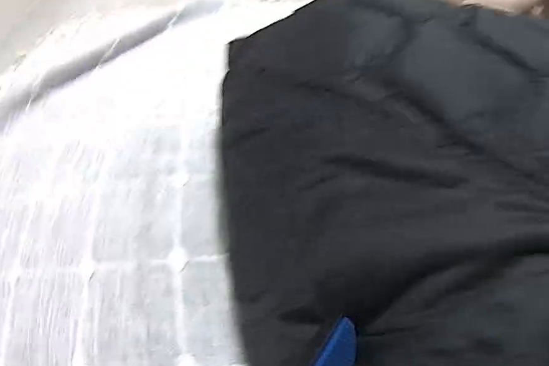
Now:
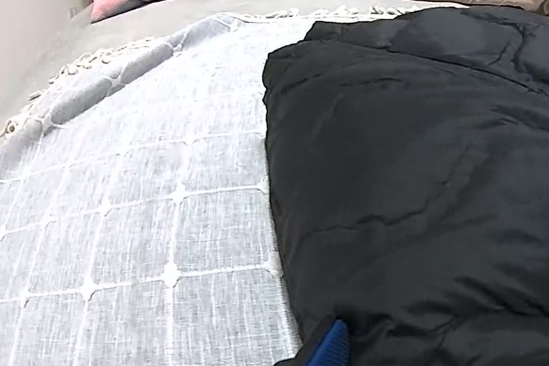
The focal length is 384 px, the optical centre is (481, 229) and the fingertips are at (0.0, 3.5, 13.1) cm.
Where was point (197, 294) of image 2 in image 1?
[206, 278]
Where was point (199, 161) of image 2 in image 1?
[201, 144]
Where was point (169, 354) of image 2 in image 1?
[181, 337]
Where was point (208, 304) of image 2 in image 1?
[218, 289]
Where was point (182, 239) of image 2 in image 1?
[188, 222]
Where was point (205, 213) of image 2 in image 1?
[211, 198]
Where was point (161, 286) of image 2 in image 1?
[168, 269]
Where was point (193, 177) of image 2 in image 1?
[196, 160]
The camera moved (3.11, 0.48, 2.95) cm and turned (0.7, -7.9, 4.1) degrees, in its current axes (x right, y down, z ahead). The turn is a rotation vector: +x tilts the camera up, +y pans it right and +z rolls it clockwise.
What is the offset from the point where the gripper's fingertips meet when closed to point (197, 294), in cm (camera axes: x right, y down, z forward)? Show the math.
In image 1: (206, 278)
Lens distortion: too large to triangulate
Depth by eye ≈ 17.4 cm
Right of the camera ≈ -16.4 cm
Down from the camera ≈ 3.7 cm
From the fingertips = (right, down, depth) − fingertips = (-16.4, 3.7, 17.4) − (0.0, 3.5, 13.1) = (-16.4, 0.2, 4.3) cm
Is that point where the fingertips would close? no
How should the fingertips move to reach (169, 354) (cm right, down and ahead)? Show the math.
In image 1: (181, 337)
Lens distortion: too large to triangulate
Depth by eye ≈ 14.9 cm
Right of the camera ≈ -17.0 cm
Down from the camera ≈ 6.9 cm
From the fingertips = (right, down, depth) − fingertips = (-17.0, 6.9, 14.9) − (0.0, 3.5, 13.1) = (-17.0, 3.4, 1.8) cm
Is that point where the fingertips would close? no
